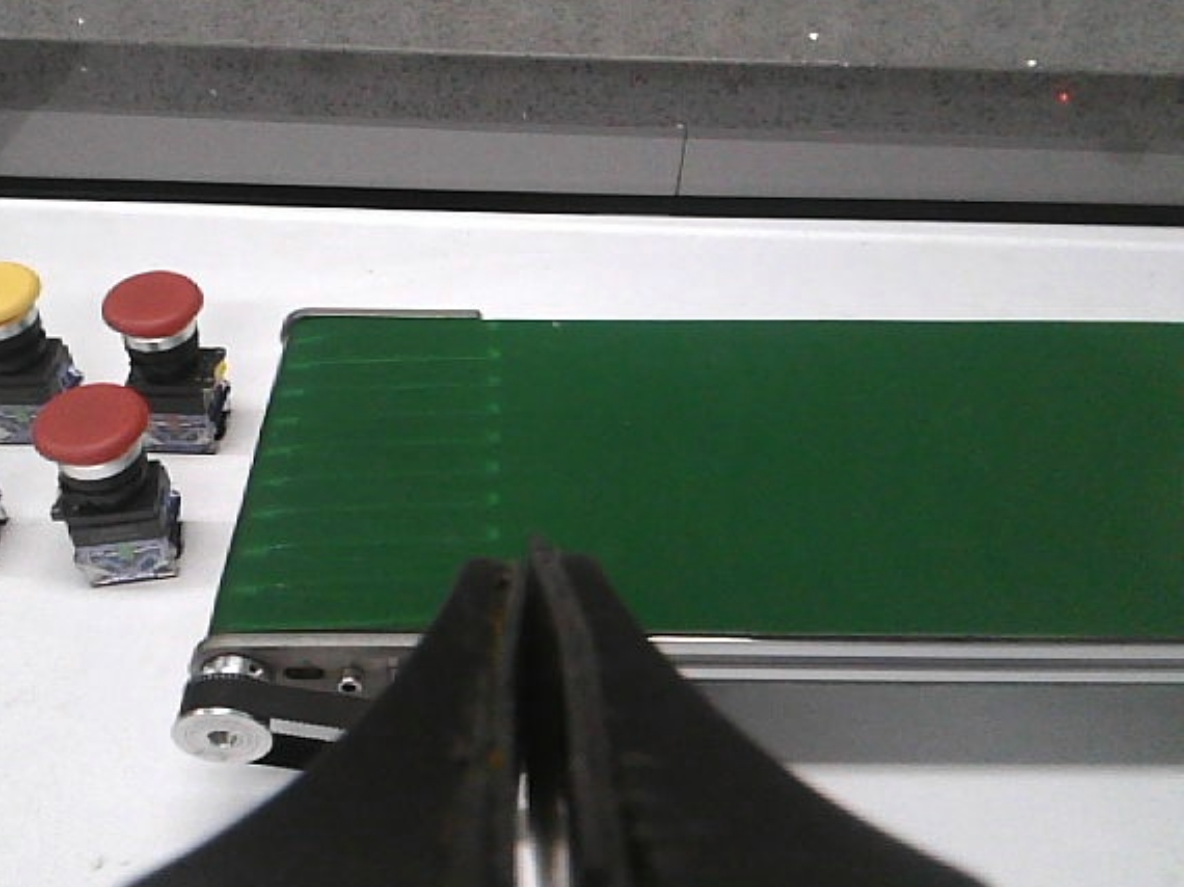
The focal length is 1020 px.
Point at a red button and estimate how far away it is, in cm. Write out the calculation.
Position in the image: (152, 306)
Edge pixels: (102, 304), (202, 304)
Span in the image = 202 - 102 = 100 px
True span ≈ 3.8 cm
Depth = focal length · true span / span in the image = 1020 · 3.8 / 100 = 38.8 cm
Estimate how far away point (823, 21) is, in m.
0.561
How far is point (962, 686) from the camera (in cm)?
31.0
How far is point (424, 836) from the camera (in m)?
0.063
